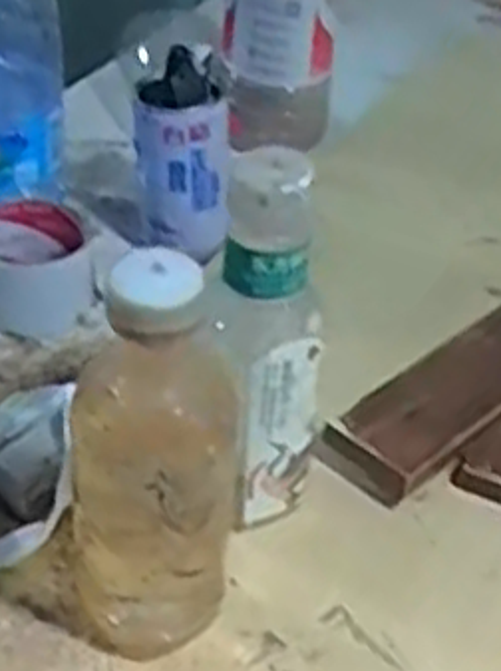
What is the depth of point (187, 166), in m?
0.827
